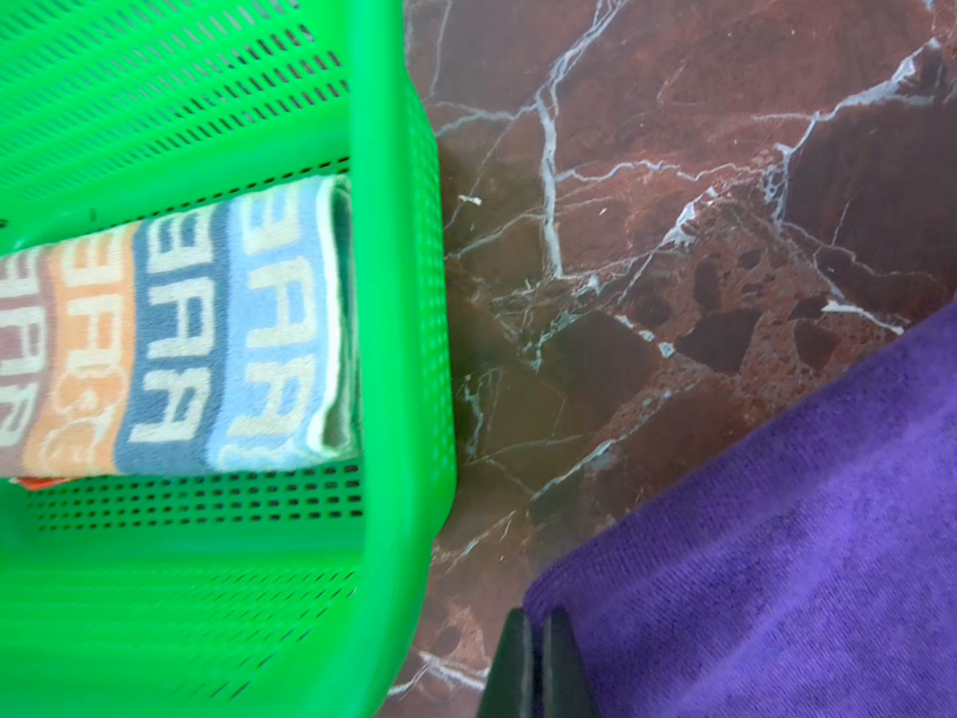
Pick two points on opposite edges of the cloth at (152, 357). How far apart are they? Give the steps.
Actual size ~ 12.1 cm
Edges: (146, 221), (158, 475)
Size in pixels = sqrt((158 - 146)**2 + (475 - 221)**2) = 254 px
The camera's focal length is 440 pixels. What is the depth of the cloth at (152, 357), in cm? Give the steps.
Depth = focal length * actual size / size in pixels = 440 * 12.1 / 254 = 21.0 cm
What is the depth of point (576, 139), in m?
0.198
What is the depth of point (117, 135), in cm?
22.8
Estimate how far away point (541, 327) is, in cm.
19.6
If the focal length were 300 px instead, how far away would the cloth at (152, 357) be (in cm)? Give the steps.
Depth = focal length * actual size / size in pixels = 300 * 12.1 / 254 = 14.3 cm
